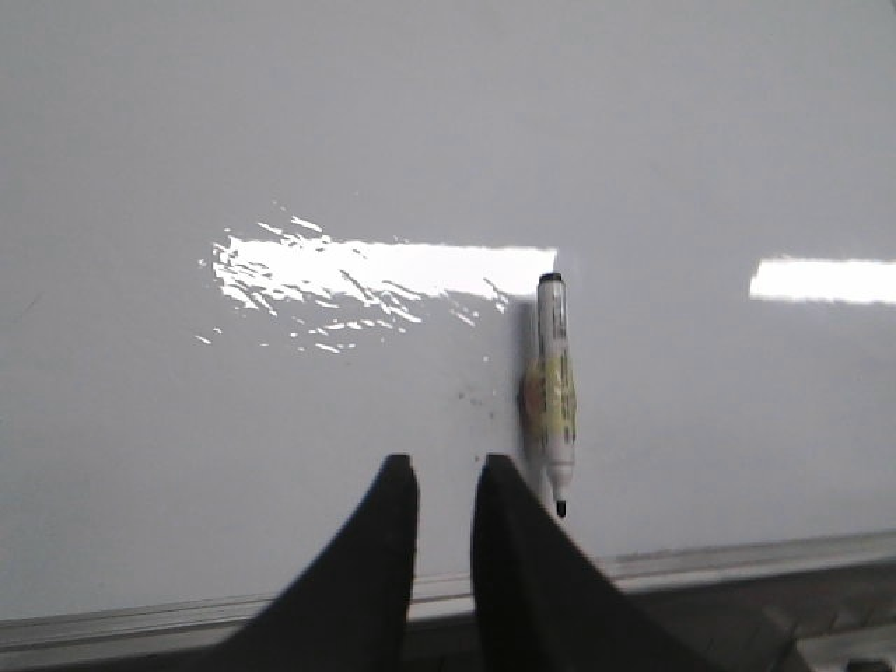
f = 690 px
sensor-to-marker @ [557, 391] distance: 13.7 inches
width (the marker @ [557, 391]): 0.7 inches
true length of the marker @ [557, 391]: 5.0 inches
